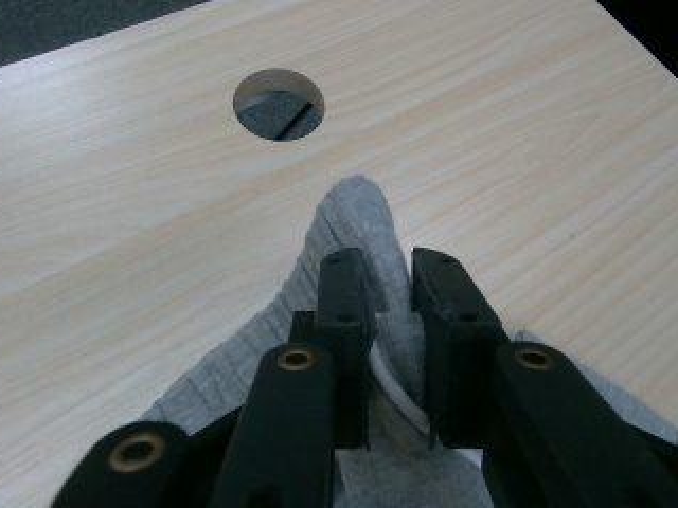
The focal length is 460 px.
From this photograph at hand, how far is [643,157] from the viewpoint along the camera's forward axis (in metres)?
0.281

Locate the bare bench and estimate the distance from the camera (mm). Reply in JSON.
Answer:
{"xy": [60, 236], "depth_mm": 211}

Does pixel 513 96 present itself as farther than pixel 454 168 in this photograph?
Yes

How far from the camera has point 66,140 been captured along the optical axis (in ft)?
0.754

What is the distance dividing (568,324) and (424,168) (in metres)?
0.111

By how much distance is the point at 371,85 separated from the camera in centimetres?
27.1

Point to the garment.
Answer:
(352,219)

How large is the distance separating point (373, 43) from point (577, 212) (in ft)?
0.521

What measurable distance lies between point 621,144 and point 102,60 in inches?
12.18

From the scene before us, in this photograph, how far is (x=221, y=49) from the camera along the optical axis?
0.265 meters

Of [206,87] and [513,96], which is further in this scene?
[513,96]

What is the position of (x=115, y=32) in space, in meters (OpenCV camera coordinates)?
(-0.126, -0.124, 0.260)

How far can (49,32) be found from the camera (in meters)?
1.060

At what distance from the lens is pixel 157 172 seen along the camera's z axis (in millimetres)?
230

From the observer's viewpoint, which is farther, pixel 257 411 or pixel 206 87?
pixel 206 87

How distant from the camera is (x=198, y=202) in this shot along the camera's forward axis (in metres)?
0.227

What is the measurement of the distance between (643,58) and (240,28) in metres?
0.277

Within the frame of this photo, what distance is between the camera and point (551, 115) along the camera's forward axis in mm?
283

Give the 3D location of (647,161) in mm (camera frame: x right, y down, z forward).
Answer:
(192, -57, 280)
